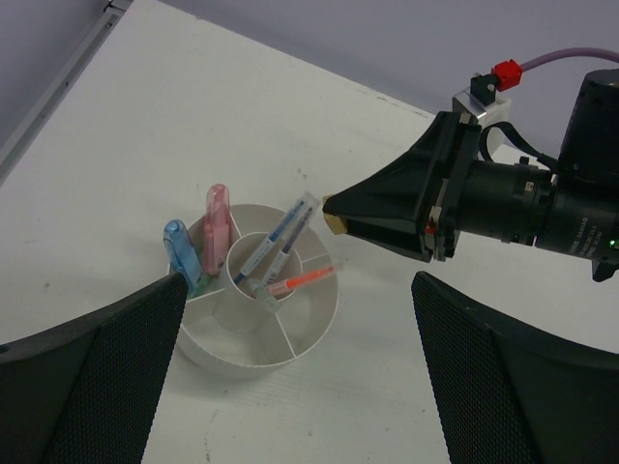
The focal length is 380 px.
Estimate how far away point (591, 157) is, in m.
0.226
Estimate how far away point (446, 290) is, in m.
0.118
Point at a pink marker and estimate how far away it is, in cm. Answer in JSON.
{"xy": [218, 202], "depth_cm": 31.8}
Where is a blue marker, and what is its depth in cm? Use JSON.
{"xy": [181, 253], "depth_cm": 29.7}
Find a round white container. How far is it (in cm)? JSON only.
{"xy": [228, 335], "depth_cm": 35.9}
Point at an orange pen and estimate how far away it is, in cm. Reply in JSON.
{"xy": [291, 284], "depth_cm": 29.8}
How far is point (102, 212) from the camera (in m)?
0.396
